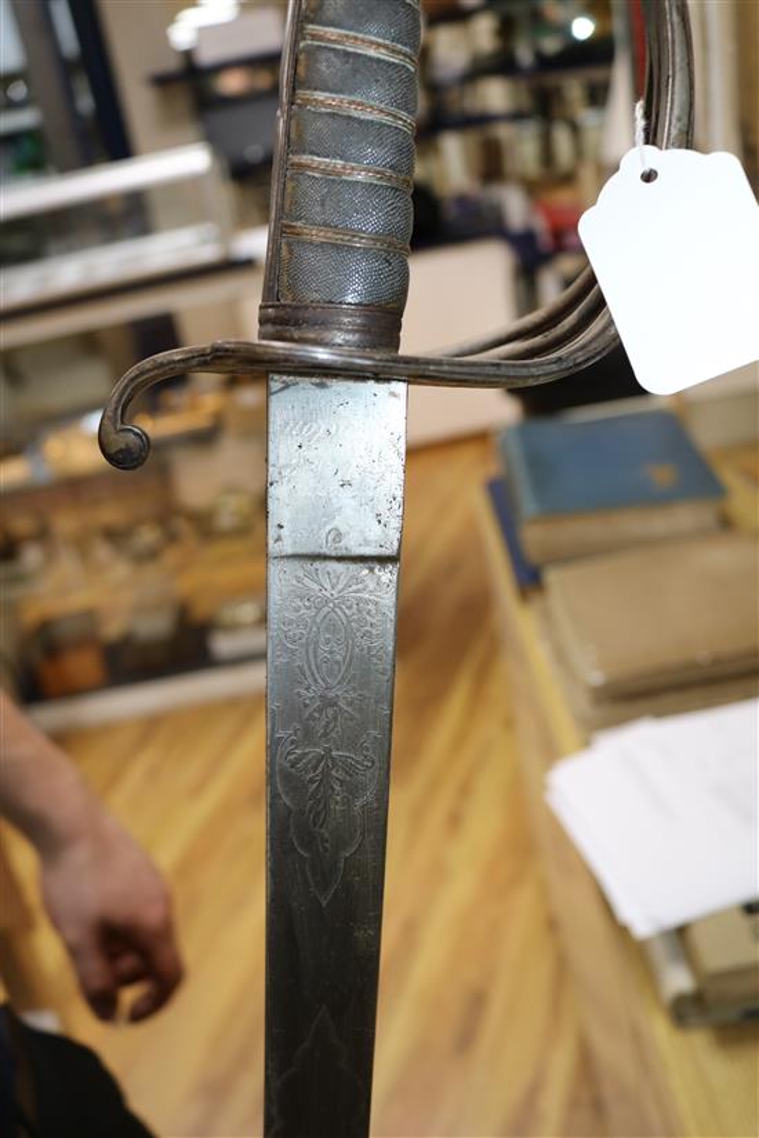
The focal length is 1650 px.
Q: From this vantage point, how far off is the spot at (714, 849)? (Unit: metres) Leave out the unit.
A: 1.02
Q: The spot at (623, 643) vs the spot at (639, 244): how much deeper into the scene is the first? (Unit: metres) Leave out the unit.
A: 0.61
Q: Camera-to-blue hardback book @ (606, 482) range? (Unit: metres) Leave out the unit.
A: 1.58
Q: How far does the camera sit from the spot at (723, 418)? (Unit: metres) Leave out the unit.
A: 1.78
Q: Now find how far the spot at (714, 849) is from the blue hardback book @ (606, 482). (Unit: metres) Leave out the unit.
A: 0.61
